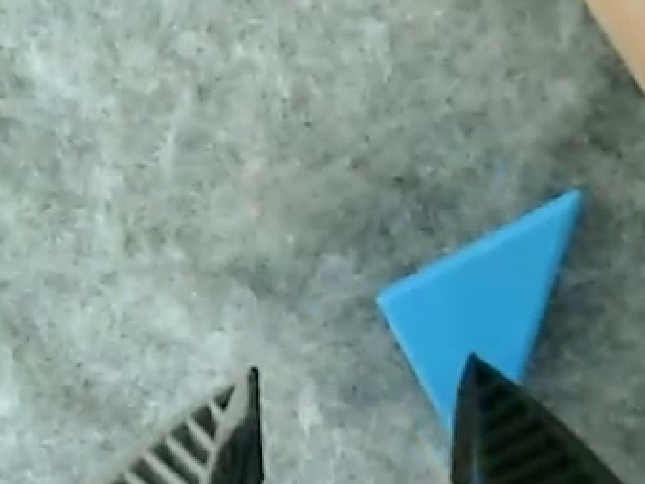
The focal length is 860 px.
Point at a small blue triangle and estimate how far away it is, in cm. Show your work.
Location: (479, 299)
Edges: (474, 241), (531, 349)
Size in the image = √((531 − 474)² + (349 − 241)²) = 122 px
Real size ≈ 1.9 cm
Distance from the camera = focal length × real size / size in the image = 860 × 1.9 / 122 = 13.4 cm
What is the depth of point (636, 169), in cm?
13.5
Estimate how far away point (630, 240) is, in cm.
13.6
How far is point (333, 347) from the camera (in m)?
0.15
